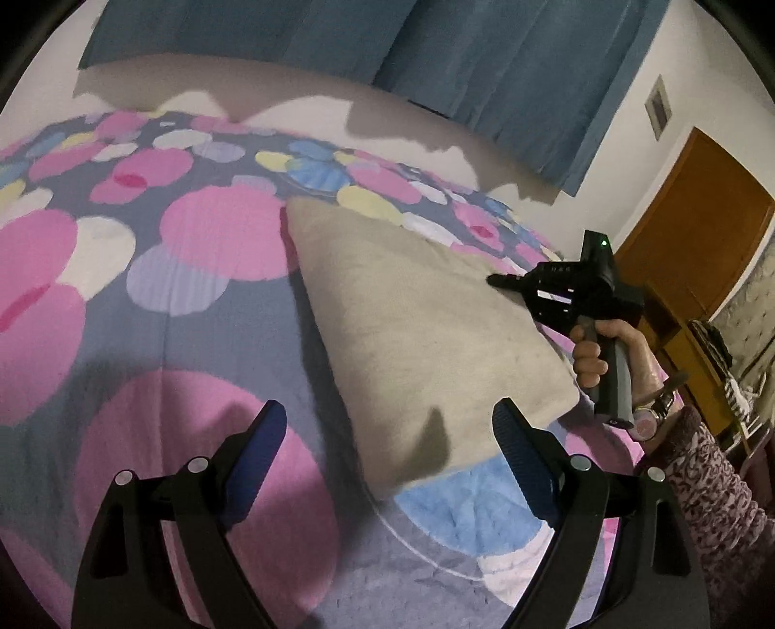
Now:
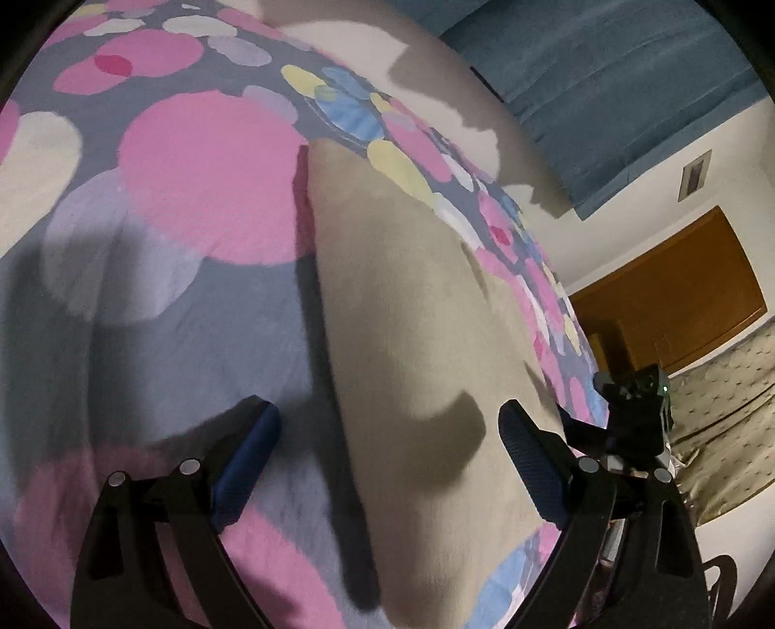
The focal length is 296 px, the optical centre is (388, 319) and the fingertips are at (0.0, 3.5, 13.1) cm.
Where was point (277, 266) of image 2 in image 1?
[277, 279]
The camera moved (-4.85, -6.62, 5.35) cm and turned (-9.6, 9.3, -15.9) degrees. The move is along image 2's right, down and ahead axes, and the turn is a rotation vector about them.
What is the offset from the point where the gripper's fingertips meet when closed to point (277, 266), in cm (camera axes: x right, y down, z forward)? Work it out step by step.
In image 1: (277, 279)
Lens distortion: small
Corrected for the turn = (277, 279) rotated by (9.6, -9.3, 15.9) degrees = (237, 182)
Disparity in y = 182 − 266 = -84 px
Pixels from centre = 182 − 319 = -137 px
Depth = (focal length × move down − pixels from centre × move ahead) / disparity = (296 × (-6.62) − (-137) × 5.35) / (-84) = (-1959.52 − (-732.95)) / (-84) = -1226.57 / (-84) = 14.6 cm
Right of the camera ≈ -5.8 cm
Down from the camera ≈ -2.8 cm
Offset = (right, down, depth) − fingertips = (-5.8, -2.8, 14.6) − (0.0, 3.5, 13.1) = (-5.8, -6.3, 1.5) cm
Between the fingers? no
